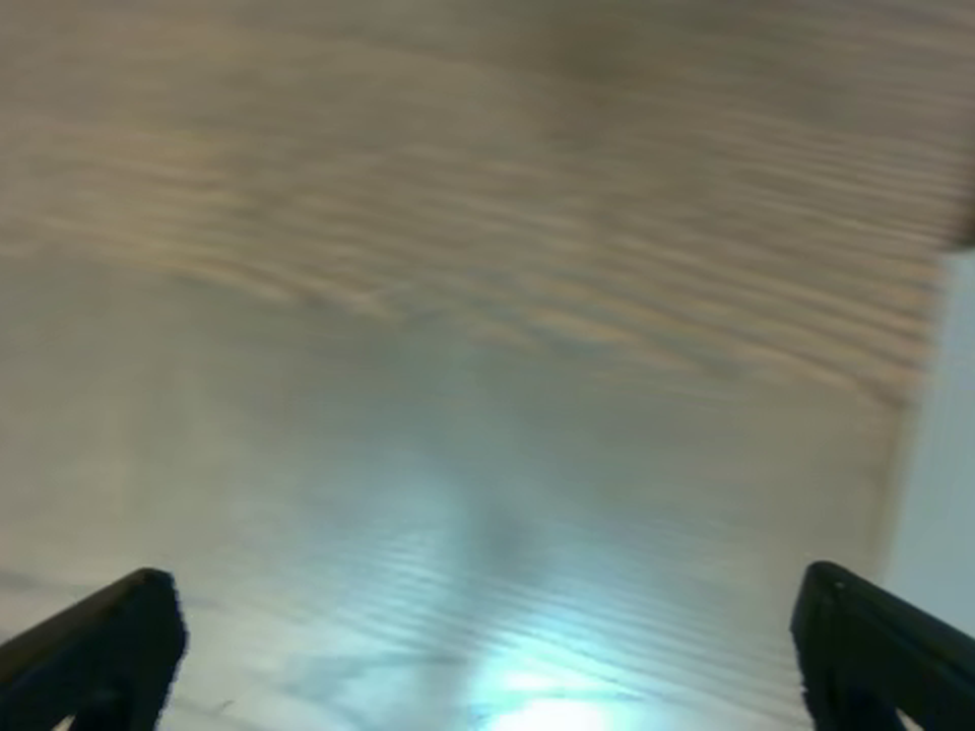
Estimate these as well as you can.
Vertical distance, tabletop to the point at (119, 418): 0.00m
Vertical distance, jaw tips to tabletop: 0.27m
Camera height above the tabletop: 0.36m
